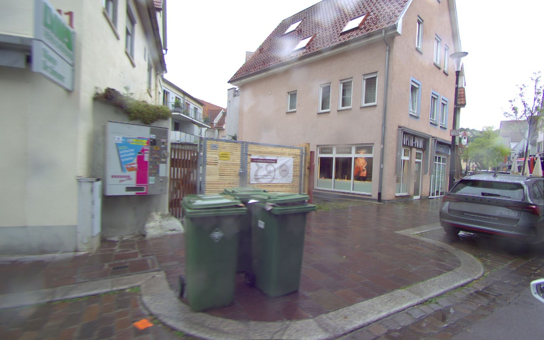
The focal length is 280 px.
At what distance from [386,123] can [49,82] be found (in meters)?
10.2

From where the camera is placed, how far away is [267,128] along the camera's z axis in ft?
52.5

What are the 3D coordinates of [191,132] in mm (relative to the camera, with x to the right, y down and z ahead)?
(-9729, -4544, 32967)

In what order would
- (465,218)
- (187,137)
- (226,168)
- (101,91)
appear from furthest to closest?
(187,137), (226,168), (465,218), (101,91)

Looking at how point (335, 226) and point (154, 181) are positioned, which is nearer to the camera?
point (154, 181)

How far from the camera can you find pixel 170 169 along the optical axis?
6208 mm

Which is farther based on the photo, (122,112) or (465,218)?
(465,218)

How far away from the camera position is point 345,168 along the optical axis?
54.6 feet

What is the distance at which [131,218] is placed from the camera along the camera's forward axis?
205 inches

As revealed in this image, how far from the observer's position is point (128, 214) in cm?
517

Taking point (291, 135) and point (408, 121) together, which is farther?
point (291, 135)

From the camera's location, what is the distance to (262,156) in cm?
787

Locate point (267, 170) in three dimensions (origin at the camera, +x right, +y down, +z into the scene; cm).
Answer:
(-20, -5, 797)

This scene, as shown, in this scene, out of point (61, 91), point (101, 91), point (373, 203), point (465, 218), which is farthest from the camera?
point (373, 203)

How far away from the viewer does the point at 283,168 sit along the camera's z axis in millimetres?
8269

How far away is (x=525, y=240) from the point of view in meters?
4.95

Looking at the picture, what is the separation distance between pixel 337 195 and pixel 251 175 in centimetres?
593

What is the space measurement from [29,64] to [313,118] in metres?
11.4

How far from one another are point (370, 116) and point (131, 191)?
9445 millimetres

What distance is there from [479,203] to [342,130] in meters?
7.30

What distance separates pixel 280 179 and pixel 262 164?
78cm

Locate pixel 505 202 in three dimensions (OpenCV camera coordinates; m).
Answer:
(4.31, 0.54, 5.20)

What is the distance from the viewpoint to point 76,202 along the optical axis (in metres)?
4.17
